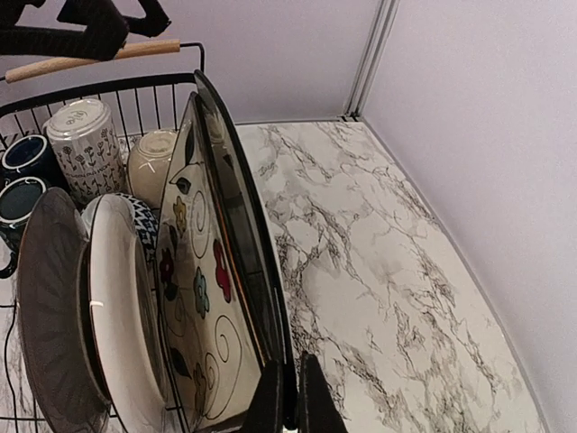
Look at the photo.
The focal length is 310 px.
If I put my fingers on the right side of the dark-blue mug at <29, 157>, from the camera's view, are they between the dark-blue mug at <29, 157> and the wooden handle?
yes
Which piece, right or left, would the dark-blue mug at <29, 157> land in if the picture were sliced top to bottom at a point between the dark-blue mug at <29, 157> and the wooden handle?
left
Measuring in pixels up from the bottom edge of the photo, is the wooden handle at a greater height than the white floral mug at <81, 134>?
yes
